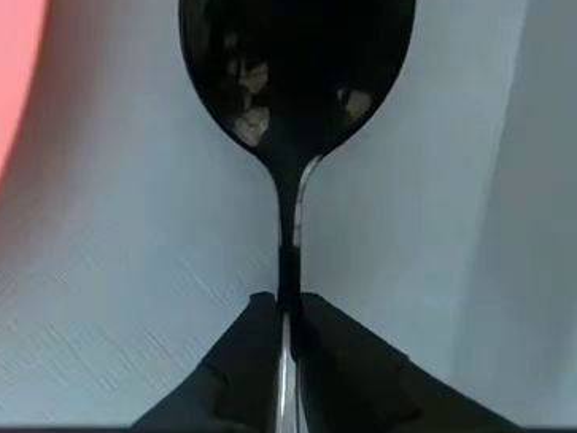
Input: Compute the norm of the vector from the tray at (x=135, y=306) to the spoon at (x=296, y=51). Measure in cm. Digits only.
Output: 6.4
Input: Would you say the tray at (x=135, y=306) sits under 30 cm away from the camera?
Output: yes
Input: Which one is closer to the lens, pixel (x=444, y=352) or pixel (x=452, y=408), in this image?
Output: pixel (x=452, y=408)
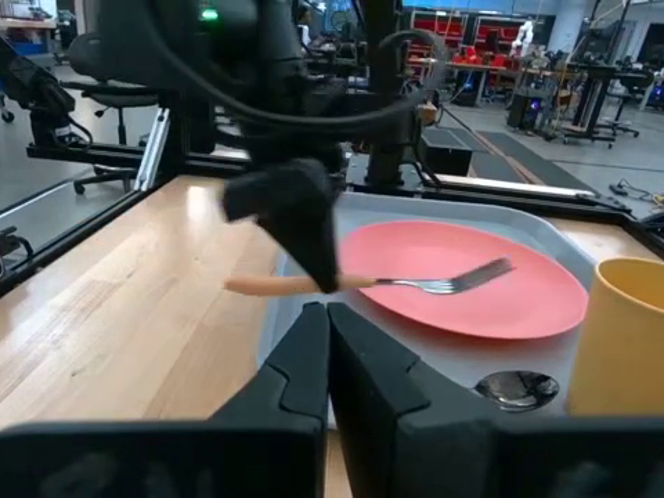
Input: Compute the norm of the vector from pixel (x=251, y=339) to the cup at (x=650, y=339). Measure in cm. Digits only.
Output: 26.7
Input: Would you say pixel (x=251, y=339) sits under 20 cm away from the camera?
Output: no
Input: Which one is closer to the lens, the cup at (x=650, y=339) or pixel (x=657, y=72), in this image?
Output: cup at (x=650, y=339)
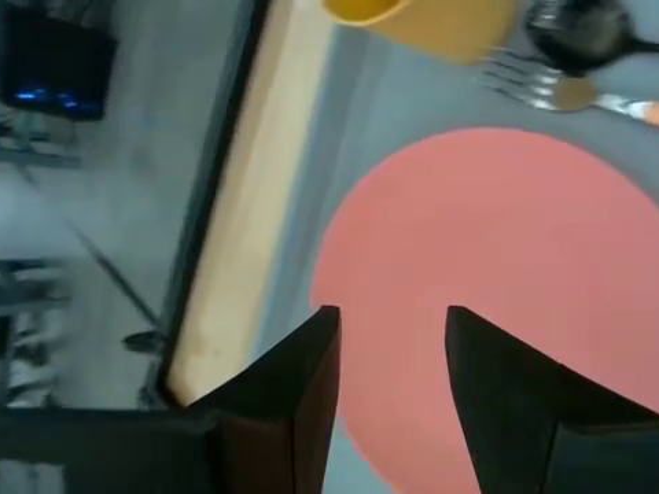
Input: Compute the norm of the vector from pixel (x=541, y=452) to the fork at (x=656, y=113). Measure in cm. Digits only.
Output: 22.6
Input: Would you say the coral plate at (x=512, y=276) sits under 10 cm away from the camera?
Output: no
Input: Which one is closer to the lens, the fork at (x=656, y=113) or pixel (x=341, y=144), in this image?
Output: fork at (x=656, y=113)
